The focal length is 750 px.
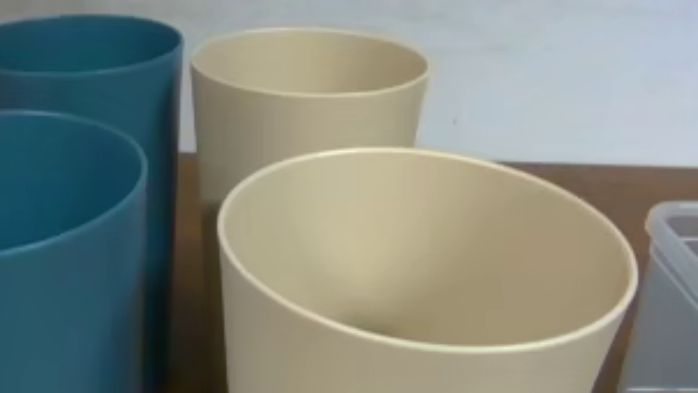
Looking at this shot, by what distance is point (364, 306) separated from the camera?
232 mm

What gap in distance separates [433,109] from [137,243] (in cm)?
46.5

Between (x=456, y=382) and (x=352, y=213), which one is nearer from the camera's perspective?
(x=456, y=382)

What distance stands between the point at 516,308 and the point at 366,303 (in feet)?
0.148

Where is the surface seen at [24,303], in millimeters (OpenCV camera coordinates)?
(-72, 24, 156)

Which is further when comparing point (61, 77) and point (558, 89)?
point (558, 89)

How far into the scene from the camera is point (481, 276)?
0.217 m

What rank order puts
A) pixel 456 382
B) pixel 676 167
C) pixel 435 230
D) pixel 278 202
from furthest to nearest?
pixel 676 167 > pixel 435 230 > pixel 278 202 > pixel 456 382

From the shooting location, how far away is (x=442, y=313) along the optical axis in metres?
0.228

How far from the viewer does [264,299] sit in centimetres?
14.2

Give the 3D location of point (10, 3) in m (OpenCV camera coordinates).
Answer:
(-0.263, -0.152, 0.558)

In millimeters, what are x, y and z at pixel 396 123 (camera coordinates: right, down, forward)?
(15, -25, 266)

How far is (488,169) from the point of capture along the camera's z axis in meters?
0.208

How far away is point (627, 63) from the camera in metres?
0.627

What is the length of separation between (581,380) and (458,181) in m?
0.072

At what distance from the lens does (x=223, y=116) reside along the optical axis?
10.37 inches

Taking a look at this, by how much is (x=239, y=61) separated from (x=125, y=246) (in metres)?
0.147

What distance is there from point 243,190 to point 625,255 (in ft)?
0.280

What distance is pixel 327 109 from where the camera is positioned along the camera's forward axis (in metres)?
0.250

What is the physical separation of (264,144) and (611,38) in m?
0.433

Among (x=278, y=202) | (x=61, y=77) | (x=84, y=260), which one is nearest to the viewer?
(x=84, y=260)

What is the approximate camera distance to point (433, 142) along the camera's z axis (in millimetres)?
643

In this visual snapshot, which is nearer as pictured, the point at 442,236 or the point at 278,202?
the point at 278,202
